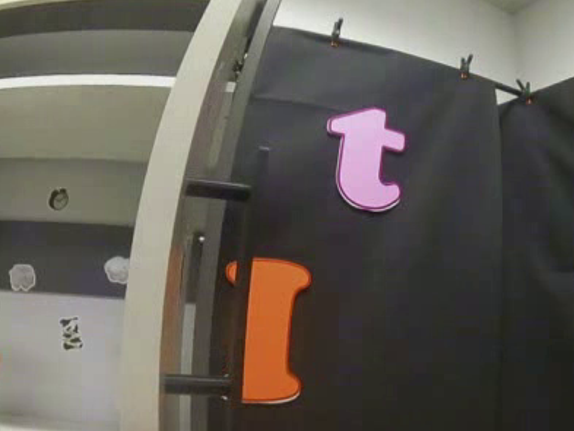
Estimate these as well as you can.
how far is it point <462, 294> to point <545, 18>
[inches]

64.3 in

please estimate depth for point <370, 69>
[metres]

1.192 m

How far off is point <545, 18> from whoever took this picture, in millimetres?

1763 mm

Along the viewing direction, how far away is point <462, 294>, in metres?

1.061 m

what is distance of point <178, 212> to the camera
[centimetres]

18.4 cm

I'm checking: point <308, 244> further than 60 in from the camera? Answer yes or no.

no

